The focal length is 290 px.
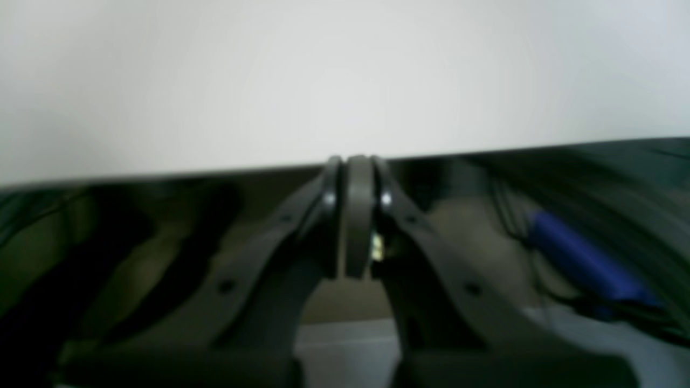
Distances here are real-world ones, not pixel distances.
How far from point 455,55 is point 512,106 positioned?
0.036m

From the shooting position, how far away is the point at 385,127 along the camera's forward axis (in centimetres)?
13.9

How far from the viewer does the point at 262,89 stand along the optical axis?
0.130 meters

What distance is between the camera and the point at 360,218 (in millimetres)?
96

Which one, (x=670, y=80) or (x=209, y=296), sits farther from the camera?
(x=670, y=80)

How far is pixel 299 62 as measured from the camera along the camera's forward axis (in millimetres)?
126

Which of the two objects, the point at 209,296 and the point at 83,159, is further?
the point at 83,159

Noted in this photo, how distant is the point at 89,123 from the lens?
0.443 ft

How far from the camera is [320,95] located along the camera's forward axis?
0.132 metres

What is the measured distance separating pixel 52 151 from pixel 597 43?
0.256 metres

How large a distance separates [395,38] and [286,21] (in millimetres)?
46

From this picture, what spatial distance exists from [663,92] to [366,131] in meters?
0.138

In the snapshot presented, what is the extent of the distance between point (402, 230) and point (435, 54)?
8.6cm

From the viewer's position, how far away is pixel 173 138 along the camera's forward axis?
139mm

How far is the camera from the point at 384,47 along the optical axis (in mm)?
125

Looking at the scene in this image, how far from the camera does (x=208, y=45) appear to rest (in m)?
0.123

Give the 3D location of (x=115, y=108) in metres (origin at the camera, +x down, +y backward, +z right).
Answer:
(-0.041, -0.133, -0.107)

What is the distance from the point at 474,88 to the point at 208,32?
117 millimetres

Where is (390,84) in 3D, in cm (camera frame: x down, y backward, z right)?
(-5.0, -13.1, 1.8)

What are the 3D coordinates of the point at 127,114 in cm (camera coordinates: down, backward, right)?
(-3.8, -13.4, -10.3)
